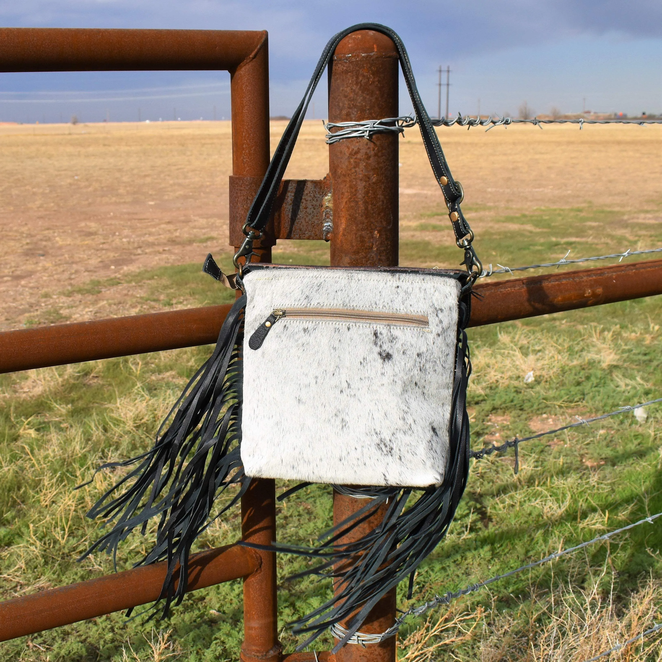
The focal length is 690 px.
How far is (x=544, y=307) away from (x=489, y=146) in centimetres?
3524

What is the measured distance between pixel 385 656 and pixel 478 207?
43.0 ft

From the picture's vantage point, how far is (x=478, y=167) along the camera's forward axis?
23328 millimetres

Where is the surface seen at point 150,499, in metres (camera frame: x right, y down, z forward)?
(-0.31, 0.29, 1.17)

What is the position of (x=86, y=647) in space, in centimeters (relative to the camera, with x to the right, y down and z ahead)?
(-73, 95, 205)

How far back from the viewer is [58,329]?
1106mm

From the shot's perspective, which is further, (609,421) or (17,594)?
(609,421)

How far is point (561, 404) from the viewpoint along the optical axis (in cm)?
379

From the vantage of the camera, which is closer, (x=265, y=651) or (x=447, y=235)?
(x=265, y=651)

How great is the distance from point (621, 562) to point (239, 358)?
1.88 meters

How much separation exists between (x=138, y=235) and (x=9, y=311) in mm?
4691

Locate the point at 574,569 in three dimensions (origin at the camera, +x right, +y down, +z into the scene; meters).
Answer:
(0.83, 0.81, 2.33)

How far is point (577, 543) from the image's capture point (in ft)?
8.34

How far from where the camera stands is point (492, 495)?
286cm

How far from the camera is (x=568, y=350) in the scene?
459 centimetres

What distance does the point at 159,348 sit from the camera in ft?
3.80

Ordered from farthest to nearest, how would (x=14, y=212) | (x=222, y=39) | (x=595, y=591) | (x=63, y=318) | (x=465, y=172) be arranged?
(x=465, y=172)
(x=14, y=212)
(x=63, y=318)
(x=595, y=591)
(x=222, y=39)

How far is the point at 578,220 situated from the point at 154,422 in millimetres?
10040

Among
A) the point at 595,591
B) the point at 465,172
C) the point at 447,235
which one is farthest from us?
the point at 465,172

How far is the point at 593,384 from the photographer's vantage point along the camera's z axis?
404cm

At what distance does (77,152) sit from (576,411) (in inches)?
1297

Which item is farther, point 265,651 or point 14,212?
point 14,212

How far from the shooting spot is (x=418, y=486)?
111 centimetres
